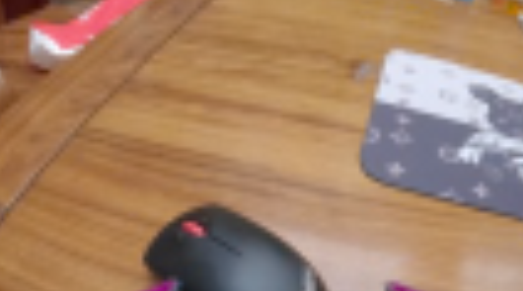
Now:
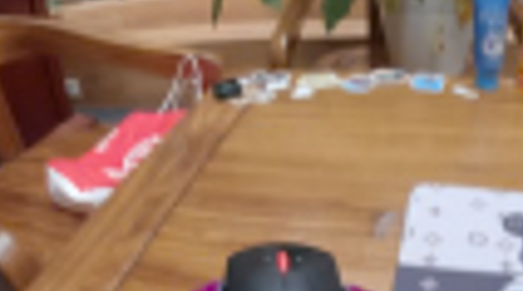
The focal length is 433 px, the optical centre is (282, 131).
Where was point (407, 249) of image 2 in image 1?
[382, 91]
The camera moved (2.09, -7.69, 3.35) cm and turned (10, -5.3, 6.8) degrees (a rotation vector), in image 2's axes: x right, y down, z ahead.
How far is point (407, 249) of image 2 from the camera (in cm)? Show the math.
In image 1: (382, 91)
Lens distortion: too large to triangulate
Depth ≈ 32.7 cm
